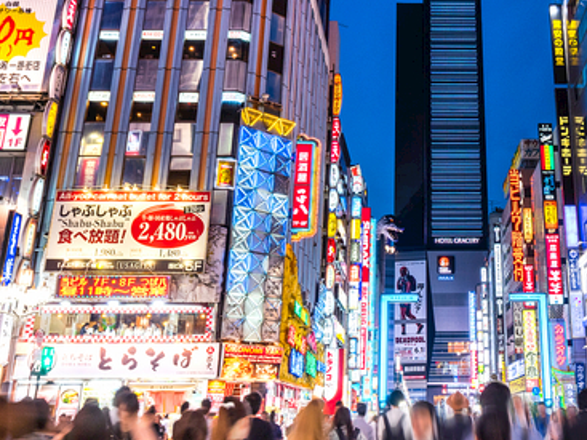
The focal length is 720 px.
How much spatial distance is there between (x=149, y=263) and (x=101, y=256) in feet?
7.79

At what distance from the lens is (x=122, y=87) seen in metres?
40.5

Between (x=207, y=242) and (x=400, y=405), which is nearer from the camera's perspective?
(x=400, y=405)

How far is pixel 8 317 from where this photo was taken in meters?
36.8

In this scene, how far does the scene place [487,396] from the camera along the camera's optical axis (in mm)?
5296

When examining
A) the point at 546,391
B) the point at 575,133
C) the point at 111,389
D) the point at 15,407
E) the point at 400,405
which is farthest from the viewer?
the point at 546,391

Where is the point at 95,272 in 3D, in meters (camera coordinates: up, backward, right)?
(-2.28, -37.82, -9.06)

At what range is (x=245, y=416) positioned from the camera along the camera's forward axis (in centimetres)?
599

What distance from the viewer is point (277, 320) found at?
3732cm

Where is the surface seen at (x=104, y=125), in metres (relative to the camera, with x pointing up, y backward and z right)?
(5.16, -40.21, -9.49)

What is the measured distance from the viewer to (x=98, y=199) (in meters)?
38.2

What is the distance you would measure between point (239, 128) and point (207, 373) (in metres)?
12.5

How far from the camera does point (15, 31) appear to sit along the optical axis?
1550 inches

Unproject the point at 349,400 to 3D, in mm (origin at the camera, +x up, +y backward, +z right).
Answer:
(-15020, -63523, 5264)

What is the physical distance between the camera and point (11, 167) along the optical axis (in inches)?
1572

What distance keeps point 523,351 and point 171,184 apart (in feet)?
141

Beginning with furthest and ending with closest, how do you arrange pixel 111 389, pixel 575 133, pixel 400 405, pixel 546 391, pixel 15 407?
pixel 546 391 > pixel 575 133 > pixel 111 389 > pixel 400 405 > pixel 15 407

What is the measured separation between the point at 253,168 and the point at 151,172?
521cm

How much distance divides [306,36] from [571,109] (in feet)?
63.2

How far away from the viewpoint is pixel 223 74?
3980 centimetres

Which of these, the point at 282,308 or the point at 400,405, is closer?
the point at 400,405

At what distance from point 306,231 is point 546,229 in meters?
19.1

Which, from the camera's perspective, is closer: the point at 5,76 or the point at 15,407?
the point at 15,407
